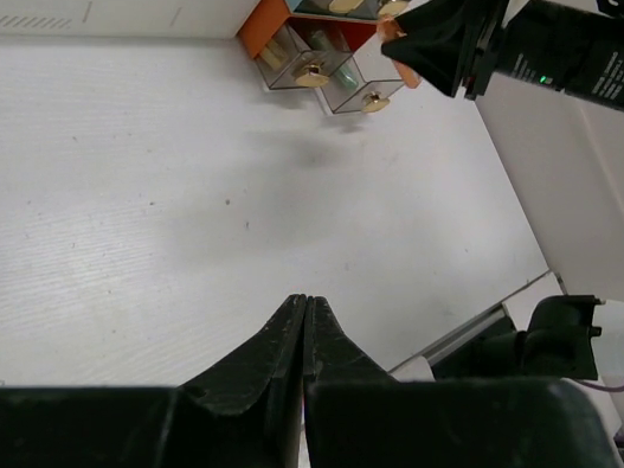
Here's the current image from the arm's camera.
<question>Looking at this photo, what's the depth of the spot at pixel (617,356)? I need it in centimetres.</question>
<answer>43.2 cm.</answer>
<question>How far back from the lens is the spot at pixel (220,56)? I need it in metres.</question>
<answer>0.484 m.</answer>
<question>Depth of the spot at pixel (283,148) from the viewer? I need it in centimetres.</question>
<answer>49.2 cm.</answer>
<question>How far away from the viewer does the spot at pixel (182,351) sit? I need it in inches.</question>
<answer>13.8 in.</answer>
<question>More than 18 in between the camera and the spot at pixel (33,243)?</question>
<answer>No.</answer>
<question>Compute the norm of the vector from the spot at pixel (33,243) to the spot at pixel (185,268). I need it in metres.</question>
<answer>0.108 m.</answer>
